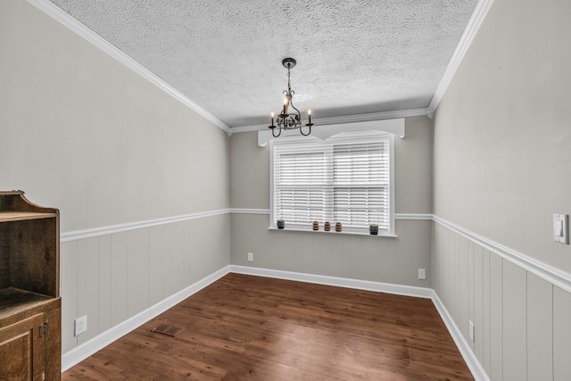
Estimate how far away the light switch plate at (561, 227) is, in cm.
97.3
